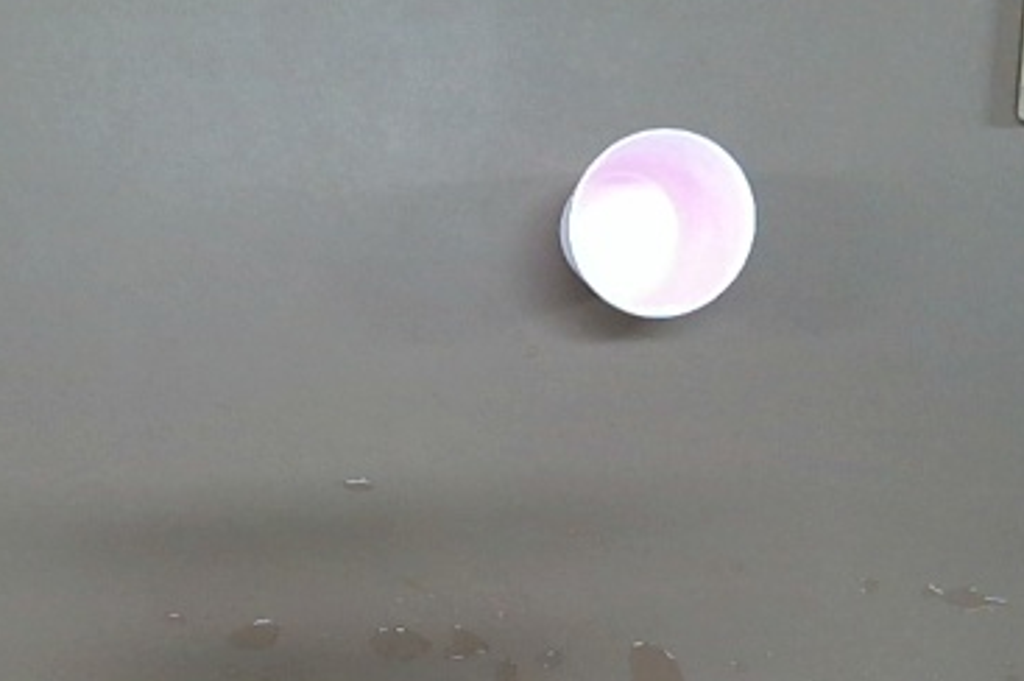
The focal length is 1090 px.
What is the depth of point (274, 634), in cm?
56.1
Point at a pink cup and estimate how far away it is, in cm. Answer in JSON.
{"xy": [662, 216], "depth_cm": 50.8}
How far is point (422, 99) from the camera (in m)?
0.512
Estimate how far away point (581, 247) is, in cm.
51.0
